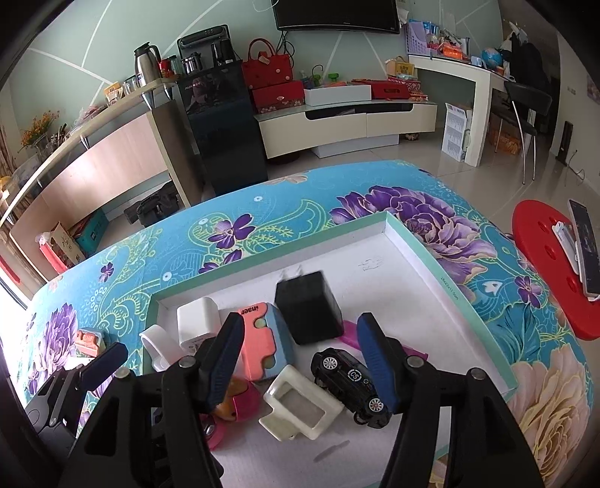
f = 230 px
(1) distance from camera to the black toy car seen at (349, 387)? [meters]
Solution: About 0.133 meters from the camera.
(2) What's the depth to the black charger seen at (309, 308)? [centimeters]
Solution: It's 16.0 centimeters away.
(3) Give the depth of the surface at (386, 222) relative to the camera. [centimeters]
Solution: Approximately 25.4 centimeters.
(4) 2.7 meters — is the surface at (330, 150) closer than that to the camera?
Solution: Yep.
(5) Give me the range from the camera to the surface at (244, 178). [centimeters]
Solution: Approximately 119.6 centimeters.
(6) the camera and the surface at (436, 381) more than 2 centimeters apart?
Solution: Yep.
